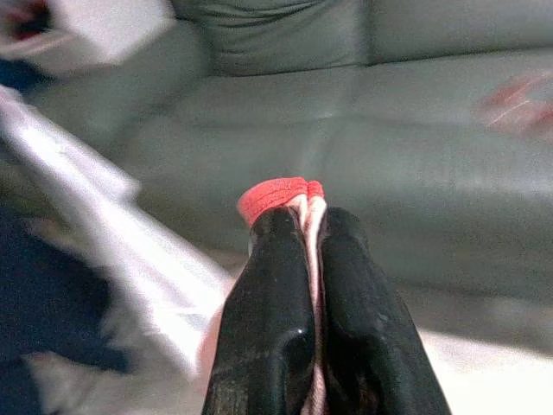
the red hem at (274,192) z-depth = 9.9 cm
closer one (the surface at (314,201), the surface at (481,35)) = the surface at (314,201)
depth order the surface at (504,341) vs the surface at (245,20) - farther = the surface at (245,20)
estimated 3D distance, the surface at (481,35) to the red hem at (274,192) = 95.0 cm
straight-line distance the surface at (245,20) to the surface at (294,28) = 13.2 cm
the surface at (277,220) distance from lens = 8.2 cm
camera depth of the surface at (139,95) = 86.9 cm
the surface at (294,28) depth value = 90.5 cm
